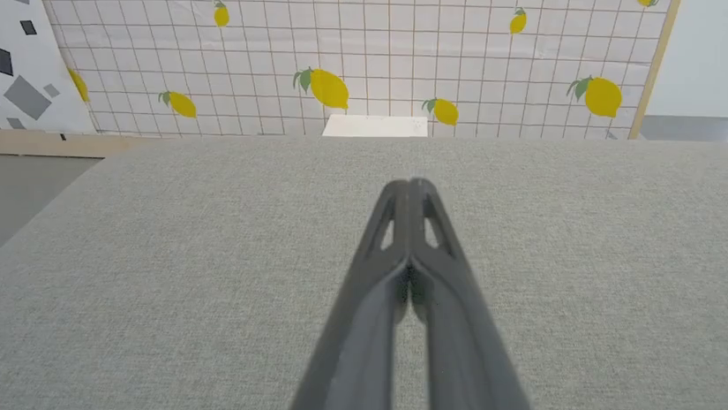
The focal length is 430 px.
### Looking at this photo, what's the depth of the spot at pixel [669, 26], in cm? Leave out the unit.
75.8

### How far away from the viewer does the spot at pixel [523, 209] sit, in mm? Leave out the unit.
323

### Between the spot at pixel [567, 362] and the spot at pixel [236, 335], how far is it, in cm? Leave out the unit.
17.9

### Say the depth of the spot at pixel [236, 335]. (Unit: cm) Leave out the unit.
25.4

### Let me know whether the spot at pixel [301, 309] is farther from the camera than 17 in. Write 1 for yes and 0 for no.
0

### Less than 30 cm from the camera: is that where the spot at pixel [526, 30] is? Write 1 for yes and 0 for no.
0

